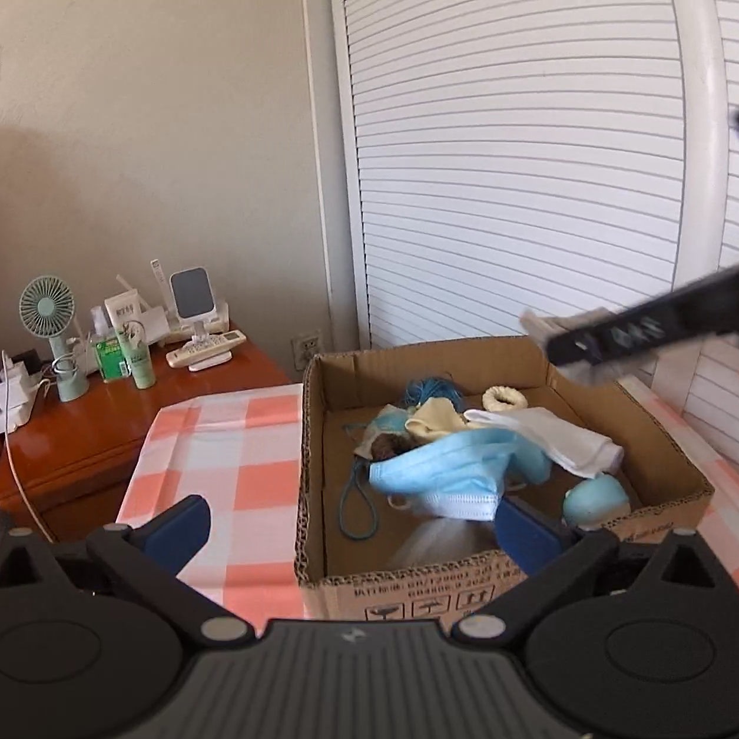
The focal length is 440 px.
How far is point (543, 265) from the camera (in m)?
0.58
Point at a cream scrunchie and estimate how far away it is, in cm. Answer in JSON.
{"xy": [504, 399], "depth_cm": 41.0}
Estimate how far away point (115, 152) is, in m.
0.68
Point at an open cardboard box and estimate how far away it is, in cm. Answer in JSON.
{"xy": [670, 448], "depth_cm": 24.7}
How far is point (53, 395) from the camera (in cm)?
65.9
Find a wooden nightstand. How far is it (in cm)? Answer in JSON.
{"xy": [122, 430], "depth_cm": 55.7}
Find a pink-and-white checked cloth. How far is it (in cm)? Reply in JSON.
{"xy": [241, 448], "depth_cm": 41.4}
